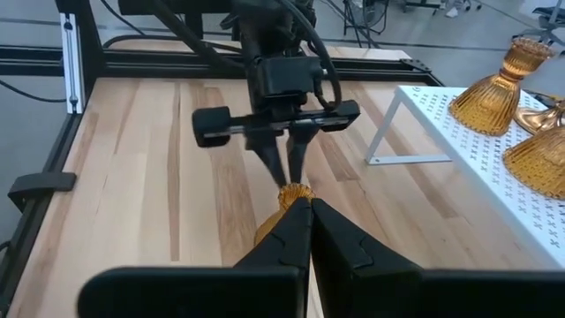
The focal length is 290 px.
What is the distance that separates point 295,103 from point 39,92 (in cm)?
43.6

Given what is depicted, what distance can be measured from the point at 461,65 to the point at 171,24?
334.9 centimetres

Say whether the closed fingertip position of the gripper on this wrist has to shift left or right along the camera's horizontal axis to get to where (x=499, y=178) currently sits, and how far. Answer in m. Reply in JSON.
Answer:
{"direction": "right", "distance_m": 0.193}

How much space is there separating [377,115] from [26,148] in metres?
0.563

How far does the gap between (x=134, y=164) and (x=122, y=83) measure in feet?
0.686

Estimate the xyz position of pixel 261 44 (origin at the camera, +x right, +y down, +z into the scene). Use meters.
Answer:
(-0.022, -0.120, 0.295)

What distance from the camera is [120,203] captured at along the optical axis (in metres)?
0.339

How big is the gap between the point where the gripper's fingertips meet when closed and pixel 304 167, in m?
0.324

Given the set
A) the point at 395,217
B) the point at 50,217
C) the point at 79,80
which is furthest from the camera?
the point at 79,80

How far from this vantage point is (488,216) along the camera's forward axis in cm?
42.2

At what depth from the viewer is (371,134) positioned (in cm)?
51.9

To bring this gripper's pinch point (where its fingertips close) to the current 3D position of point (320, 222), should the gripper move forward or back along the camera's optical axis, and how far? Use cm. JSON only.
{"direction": "back", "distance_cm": 2.6}

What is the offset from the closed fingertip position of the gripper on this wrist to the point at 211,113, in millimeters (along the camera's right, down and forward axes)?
(-81, -65, 172)

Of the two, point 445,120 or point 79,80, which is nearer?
point 445,120

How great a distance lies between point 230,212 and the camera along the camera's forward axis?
355 mm

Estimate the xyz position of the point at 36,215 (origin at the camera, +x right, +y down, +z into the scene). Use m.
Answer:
(-0.269, 0.059, 0.311)

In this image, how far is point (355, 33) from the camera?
126.39 inches

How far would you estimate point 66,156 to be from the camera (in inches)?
14.72

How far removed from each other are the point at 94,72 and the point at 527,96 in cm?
69.1

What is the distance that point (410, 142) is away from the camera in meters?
0.523

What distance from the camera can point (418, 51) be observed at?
311.8 cm

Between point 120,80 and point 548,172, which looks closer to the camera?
point 548,172

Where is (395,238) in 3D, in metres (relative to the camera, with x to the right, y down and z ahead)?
(0.143, 0.100, 0.367)

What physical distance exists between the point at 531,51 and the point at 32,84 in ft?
2.233

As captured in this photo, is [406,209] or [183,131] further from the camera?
[183,131]

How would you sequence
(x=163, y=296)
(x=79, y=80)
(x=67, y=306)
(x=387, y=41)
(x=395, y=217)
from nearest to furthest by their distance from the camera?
1. (x=163, y=296)
2. (x=67, y=306)
3. (x=395, y=217)
4. (x=79, y=80)
5. (x=387, y=41)

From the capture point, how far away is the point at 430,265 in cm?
34.8
